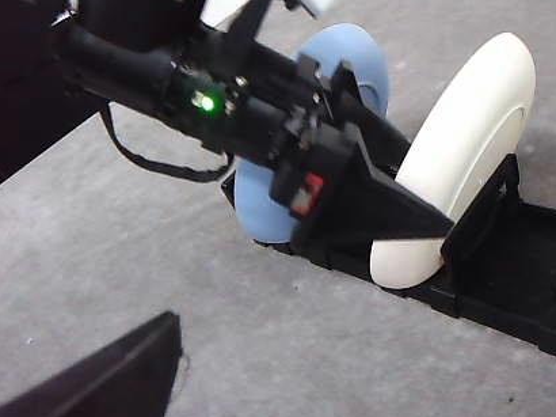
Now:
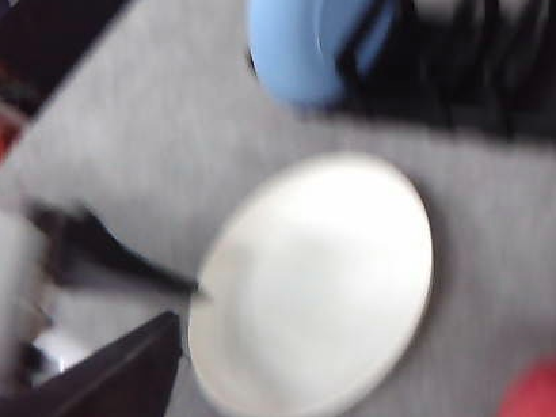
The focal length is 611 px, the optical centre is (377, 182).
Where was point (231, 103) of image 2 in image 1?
[193, 220]
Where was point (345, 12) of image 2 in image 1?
hidden
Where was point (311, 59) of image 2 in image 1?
hidden
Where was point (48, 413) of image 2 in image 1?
on the gripper
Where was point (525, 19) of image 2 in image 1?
[485, 215]
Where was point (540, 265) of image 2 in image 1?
out of view
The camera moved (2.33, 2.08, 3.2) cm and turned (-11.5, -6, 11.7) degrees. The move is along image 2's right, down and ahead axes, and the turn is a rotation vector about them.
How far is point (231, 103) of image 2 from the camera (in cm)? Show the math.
Match in image 1: (193, 220)
Lens distortion: small
Without the rotation = (193, 220) rotated by (11.5, 6, -11.7) degrees = (259, 128)
Parallax in x = 259 - 231 = 28 px
Pixels from centre = 259 - 377 = -118 px
Depth = (focal length * move right - pixels from centre * move ahead) / parallax = (611 * 2.33 - (-118) * 3.2) / 28 = (1423.63 - (-377.6)) / 28 = 1801.23 / 28 = 64.3 cm
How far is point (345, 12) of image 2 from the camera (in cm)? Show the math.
Match in image 1: hidden, so can't triangulate
Estimated depth: about 45.7 cm
